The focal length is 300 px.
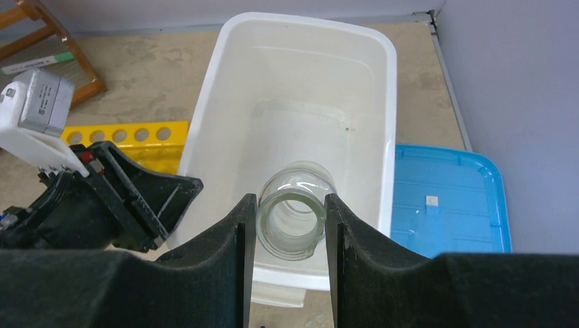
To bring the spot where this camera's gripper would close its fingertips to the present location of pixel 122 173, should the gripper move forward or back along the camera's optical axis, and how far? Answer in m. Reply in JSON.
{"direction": "forward", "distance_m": 0.081}

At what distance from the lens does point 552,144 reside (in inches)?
16.30

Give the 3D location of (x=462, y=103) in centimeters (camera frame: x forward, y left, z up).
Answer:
(58.2, -33.4, 12.8)

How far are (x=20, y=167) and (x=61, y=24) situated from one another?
29.9 centimetres

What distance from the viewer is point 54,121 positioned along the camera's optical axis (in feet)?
0.652

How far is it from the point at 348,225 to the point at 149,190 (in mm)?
214

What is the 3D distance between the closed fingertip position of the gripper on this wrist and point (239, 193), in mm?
352

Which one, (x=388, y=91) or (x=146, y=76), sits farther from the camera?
(x=146, y=76)

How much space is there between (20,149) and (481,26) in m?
0.670

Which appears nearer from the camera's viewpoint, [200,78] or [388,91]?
[388,91]

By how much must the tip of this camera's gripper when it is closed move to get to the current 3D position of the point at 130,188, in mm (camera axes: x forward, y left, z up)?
(86, 131, -1)

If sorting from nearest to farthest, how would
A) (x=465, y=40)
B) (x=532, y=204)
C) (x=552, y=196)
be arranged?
(x=552, y=196), (x=532, y=204), (x=465, y=40)

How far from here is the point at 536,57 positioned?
0.426 m

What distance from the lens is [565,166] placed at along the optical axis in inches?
15.71

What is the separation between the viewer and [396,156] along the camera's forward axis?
1.682ft

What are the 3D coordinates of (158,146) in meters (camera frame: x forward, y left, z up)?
(0.419, 0.195, 0.031)

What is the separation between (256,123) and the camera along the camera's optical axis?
0.533 m

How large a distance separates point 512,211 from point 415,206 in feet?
0.545

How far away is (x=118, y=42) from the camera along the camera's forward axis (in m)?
0.585

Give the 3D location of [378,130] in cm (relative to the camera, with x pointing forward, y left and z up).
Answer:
(37.6, -10.7, 4.7)

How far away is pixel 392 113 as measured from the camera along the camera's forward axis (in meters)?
0.347

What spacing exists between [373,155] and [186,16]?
48.1cm

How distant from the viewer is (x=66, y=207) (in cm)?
20.8

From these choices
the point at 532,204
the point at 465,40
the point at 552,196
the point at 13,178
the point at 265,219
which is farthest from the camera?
the point at 465,40

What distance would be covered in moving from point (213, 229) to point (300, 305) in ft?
0.863

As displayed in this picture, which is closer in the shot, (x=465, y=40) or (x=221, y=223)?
(x=221, y=223)

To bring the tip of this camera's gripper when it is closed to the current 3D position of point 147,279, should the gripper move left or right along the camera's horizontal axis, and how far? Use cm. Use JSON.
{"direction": "left", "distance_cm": 2.0}
